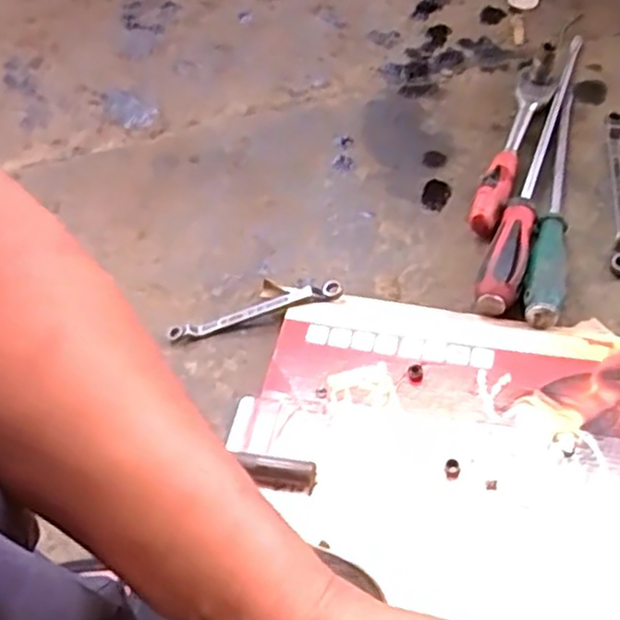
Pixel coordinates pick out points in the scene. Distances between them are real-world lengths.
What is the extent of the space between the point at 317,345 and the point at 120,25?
0.55 m

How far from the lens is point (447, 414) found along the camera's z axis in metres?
0.53

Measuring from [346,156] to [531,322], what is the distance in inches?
10.22

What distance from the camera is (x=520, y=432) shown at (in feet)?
1.69

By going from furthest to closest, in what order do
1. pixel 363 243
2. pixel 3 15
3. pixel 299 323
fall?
1. pixel 3 15
2. pixel 363 243
3. pixel 299 323

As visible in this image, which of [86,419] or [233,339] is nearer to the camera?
[86,419]

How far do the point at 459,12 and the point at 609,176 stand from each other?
346mm

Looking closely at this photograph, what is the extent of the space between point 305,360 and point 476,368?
131 millimetres

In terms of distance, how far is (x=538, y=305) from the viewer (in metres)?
0.55

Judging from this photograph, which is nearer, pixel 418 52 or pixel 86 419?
pixel 86 419

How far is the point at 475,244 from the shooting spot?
630mm

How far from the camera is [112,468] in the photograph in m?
0.28

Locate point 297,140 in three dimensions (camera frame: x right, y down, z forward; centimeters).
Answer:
(-1.3, -17.1, 74.4)

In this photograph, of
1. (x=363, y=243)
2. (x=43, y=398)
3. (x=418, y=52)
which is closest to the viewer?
(x=43, y=398)

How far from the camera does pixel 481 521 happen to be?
1.617 ft

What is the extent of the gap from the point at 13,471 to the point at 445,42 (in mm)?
740

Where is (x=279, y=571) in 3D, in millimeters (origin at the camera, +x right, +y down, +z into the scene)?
(-11, 100, 284)

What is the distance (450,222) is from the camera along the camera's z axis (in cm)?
65.5

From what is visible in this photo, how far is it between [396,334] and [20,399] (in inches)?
13.38

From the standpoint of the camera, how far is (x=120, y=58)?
88.5 centimetres

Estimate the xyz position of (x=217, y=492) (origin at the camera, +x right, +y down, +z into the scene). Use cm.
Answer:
(-3.6, 7.1, 29.1)

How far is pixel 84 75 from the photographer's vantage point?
86.5cm

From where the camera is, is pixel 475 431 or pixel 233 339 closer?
pixel 475 431
